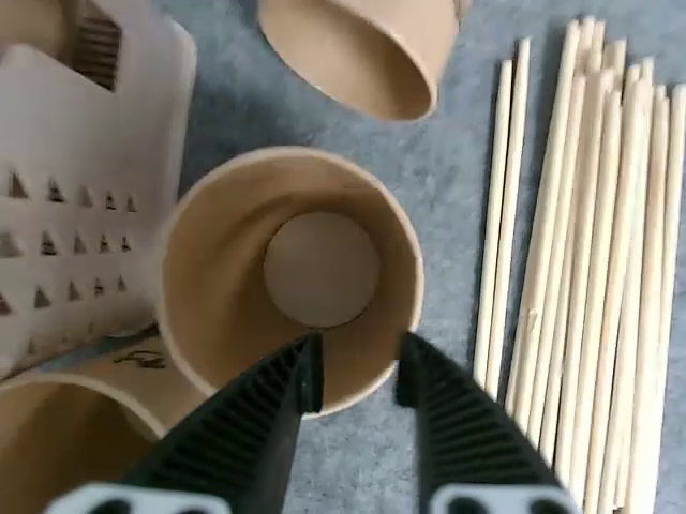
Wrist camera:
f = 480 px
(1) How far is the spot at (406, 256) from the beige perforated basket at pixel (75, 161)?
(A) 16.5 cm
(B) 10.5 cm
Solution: (B) 10.5 cm
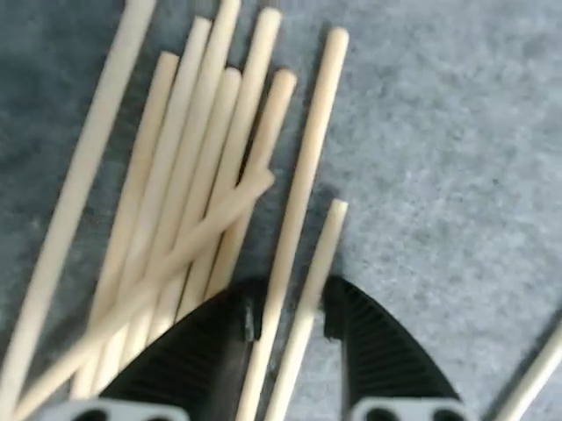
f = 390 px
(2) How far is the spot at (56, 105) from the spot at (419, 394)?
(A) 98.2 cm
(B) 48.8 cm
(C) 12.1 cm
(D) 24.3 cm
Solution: (C) 12.1 cm
